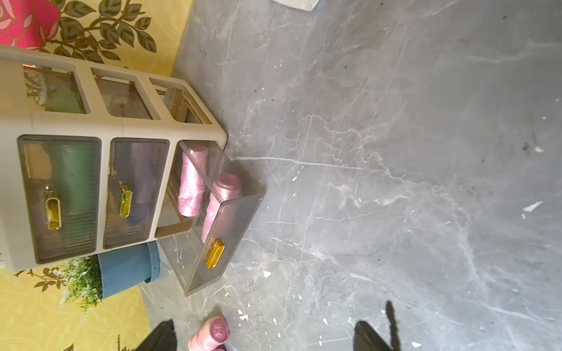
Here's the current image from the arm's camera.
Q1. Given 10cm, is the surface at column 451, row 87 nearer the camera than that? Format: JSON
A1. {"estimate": false}

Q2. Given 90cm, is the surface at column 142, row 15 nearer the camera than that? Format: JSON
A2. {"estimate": true}

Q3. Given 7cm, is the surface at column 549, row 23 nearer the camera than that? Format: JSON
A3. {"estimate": false}

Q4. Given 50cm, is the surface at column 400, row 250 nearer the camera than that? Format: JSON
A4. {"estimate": true}

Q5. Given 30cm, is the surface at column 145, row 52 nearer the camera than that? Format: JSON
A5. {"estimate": false}

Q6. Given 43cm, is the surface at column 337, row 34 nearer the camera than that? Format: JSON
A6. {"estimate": true}

